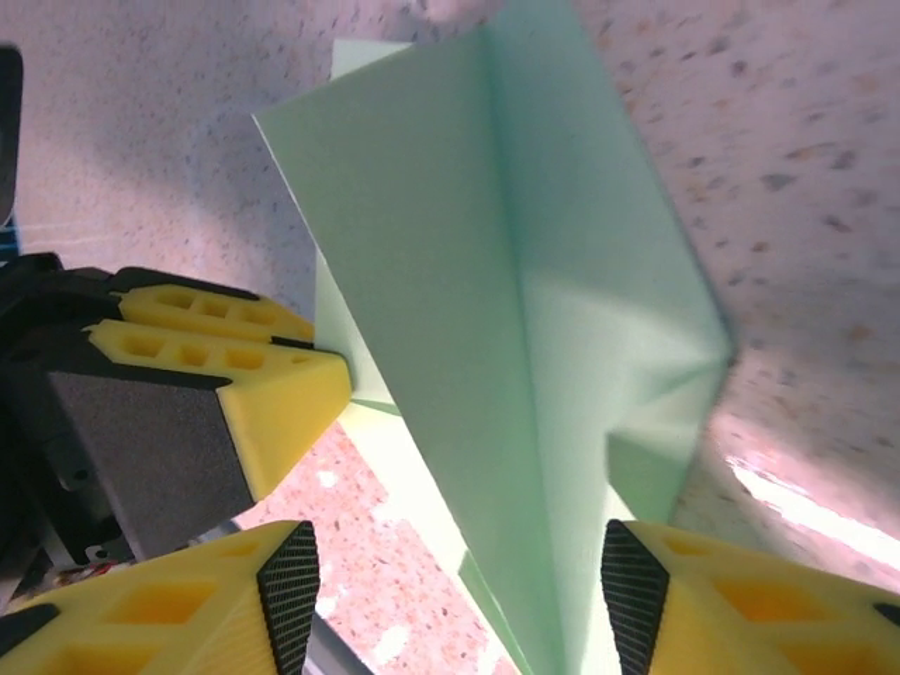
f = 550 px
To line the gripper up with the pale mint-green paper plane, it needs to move 13 millimeters right.
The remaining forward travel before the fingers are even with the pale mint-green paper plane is 58 millimeters.
